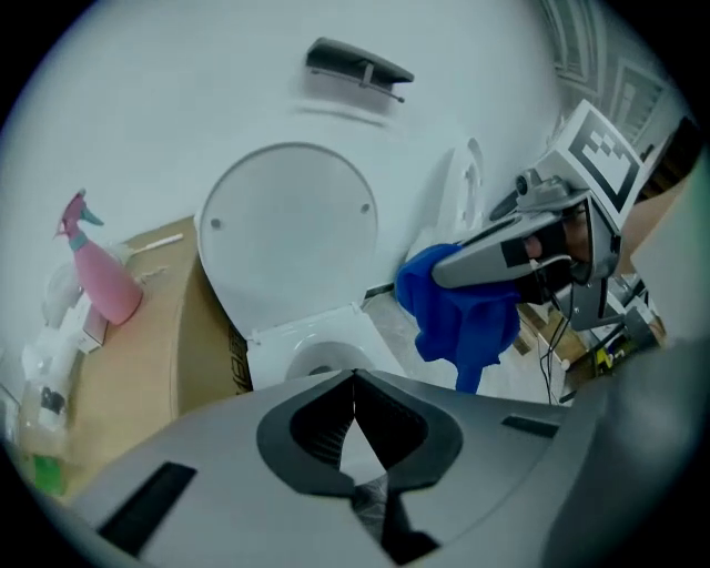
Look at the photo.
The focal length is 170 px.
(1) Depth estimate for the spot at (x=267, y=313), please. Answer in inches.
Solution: 15.0 in
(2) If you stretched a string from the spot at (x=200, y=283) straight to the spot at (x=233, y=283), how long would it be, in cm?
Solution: 6.6 cm
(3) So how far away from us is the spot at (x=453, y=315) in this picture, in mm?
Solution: 137 mm
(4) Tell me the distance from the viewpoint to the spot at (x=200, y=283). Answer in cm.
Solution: 25.1 cm
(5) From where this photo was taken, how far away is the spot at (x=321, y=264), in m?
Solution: 0.369 m
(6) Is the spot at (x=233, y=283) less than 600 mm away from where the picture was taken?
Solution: yes
